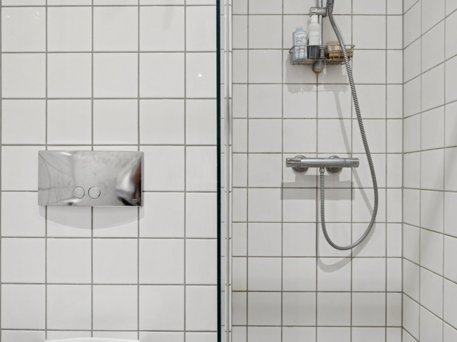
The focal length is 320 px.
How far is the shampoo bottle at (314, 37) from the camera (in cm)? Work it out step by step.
Edges: (314, 14), (314, 59)
Real size ≈ 18.6 cm
Size in the image = 59 − 14 = 45 px
Distance = focal length × real size ÷ size in the image = 320 × 18.6 ÷ 45 = 132.3 cm
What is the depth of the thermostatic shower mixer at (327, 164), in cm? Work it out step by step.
Edges: (285, 164), (359, 165)
Real size ≈ 31.1 cm
Size in the image = √((359 − 285)² + (165 − 164)²) = 74 px
Distance = focal length × real size ÷ size in the image = 320 × 31.1 ÷ 74 = 134.5 cm
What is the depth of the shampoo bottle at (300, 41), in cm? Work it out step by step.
Edges: (299, 27), (299, 60)
Real size ≈ 13.8 cm
Size in the image = 60 − 27 = 33 px
Distance = focal length × real size ÷ size in the image = 320 × 13.8 ÷ 33 = 133.8 cm
